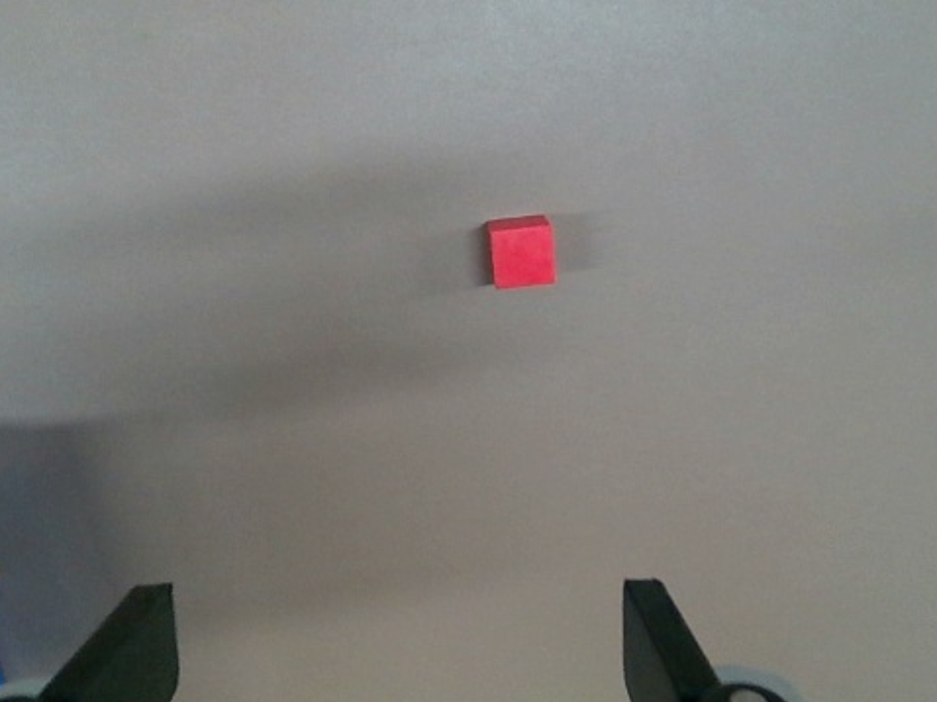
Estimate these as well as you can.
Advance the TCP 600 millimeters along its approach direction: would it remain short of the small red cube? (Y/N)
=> N.
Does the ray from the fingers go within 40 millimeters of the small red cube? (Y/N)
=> N.
